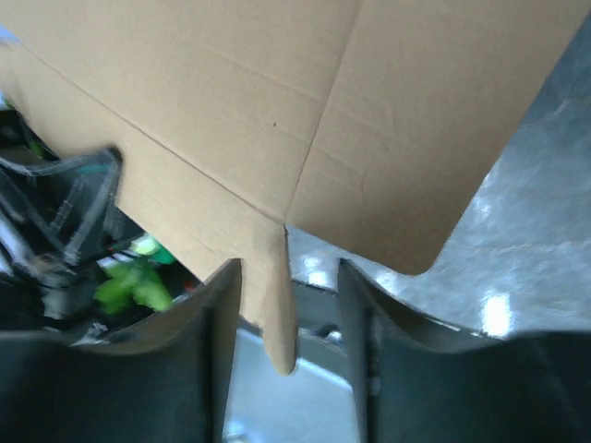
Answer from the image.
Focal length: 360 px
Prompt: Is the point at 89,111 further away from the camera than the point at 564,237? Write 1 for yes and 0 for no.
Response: 1

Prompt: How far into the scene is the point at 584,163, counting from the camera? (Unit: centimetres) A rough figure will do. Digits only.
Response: 16

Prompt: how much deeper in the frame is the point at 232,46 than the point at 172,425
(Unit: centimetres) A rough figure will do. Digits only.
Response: 7

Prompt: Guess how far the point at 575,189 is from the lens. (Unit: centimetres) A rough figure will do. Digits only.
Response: 17

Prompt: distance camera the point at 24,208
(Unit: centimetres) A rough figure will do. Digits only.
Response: 24

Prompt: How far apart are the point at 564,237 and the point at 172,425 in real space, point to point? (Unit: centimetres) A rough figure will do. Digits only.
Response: 19

